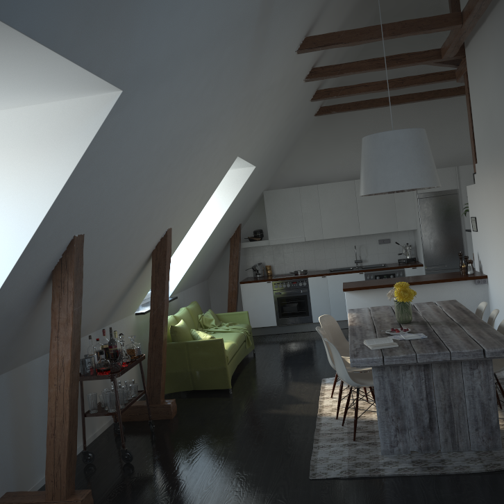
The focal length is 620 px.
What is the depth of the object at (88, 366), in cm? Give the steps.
Edges: (85, 354), (85, 375)
True size ~ 17.6 cm
Apparent size = 375 - 354 = 21 px
Distance from the camera = focal length * true size / apparent size = 620 * 17.6 / 21 = 519.6 cm
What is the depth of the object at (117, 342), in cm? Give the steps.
Edges: (115, 330), (118, 357)
True size ~ 23.9 cm
Apparent size = sqrt((118 - 115)**2 + (357 - 330)**2) = 27 px
Distance from the camera = focal length * true size / apparent size = 620 * 23.9 / 27 = 548.8 cm
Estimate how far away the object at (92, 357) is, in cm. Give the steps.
Edges: (91, 334), (91, 374)
True size ~ 33.7 cm
Apparent size = 374 - 334 = 40 px
Distance from the camera = focal length * true size / apparent size = 620 * 33.7 / 40 = 522.4 cm
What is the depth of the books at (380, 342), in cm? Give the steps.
Edges: (365, 345), (394, 341)
True size ~ 22.3 cm
Apparent size = sqrt((394 - 365)**2 + (345 - 341)**2) = 29 px
Distance from the camera = focal length * true size / apparent size = 620 * 22.3 / 29 = 476.8 cm
